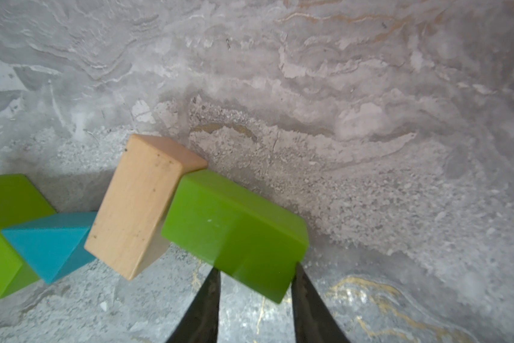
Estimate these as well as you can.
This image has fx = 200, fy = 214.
Compute the distance between the fingertips and the green block at 231,222. [metres] Format: JSON -> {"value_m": 0.031}
What's the gripper-frame vertical offset between the gripper's line and the tan block at 137,203? [metres] Format: JSON Count up as positive. -> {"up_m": 0.030}
How much reach is still needed along the approach axis to get level with the tan block at 137,203? [metres] Format: JSON -> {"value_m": 0.013}
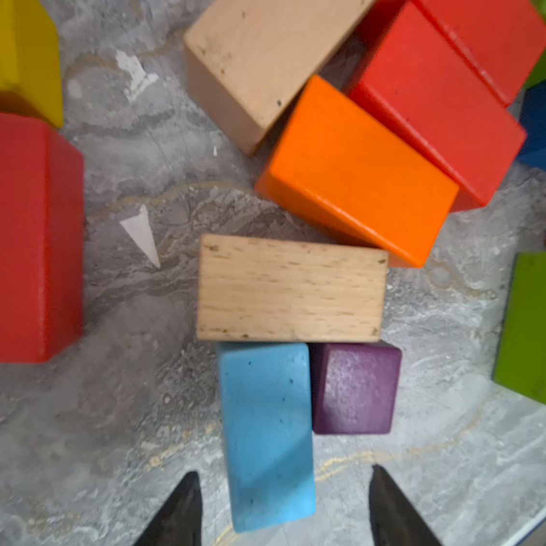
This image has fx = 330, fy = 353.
Compute the distance between the fingertips and the purple cube. [metres] Format: JSON -> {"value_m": 0.034}
What's the gripper-frame vertical offset between the gripper's line and the grained tan brick at 292,289? [metres] Format: JSON Positive means up. -> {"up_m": 0.046}
How much reach is still needed along the approach axis to get level with the grained tan brick at 292,289? [metres] Format: JSON -> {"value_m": 0.025}
